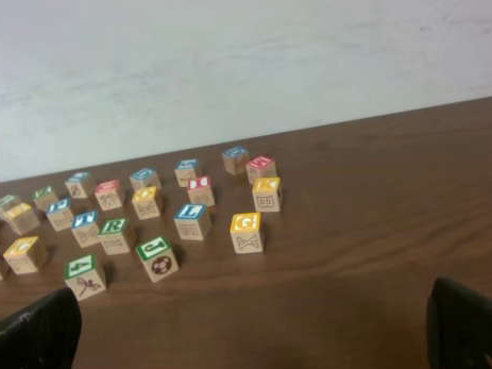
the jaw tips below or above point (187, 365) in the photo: above
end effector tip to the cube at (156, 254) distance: 26.3 centimetres
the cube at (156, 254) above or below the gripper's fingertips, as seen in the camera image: above
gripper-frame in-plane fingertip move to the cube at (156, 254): 9.0 centimetres left and 12.9 centimetres down
